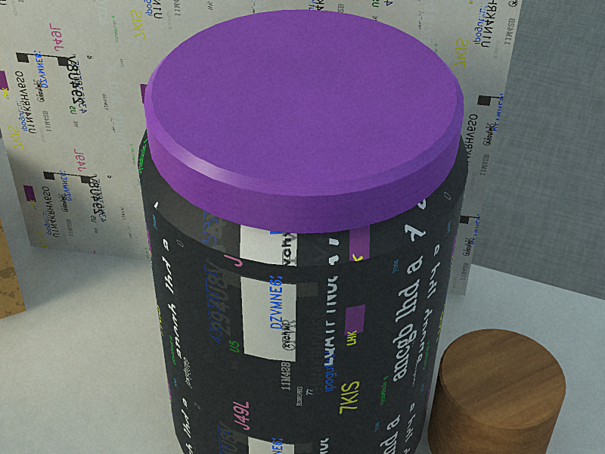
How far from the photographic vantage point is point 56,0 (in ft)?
0.97

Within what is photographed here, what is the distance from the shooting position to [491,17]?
277 millimetres

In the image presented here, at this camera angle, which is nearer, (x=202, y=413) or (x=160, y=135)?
(x=160, y=135)

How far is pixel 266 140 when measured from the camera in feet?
0.69

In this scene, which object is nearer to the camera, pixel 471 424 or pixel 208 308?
pixel 208 308

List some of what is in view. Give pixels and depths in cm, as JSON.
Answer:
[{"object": "cylinder", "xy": [495, 396], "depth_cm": 27.9}]

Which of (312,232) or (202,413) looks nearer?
(312,232)

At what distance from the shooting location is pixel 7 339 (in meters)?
0.34

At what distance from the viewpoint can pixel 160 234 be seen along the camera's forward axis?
0.23 metres

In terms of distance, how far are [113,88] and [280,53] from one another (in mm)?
97

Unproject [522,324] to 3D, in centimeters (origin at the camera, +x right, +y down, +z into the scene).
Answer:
(8.3, 3.7, 34.8)

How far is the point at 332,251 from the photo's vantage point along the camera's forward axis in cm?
20.9

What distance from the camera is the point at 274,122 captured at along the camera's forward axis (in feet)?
0.71

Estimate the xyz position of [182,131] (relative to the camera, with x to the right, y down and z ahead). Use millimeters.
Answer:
(-28, -22, 213)

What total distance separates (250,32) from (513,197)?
0.19 m

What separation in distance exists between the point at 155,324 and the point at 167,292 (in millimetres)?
107

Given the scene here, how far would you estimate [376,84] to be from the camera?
0.748 ft

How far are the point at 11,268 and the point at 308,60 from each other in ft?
0.51
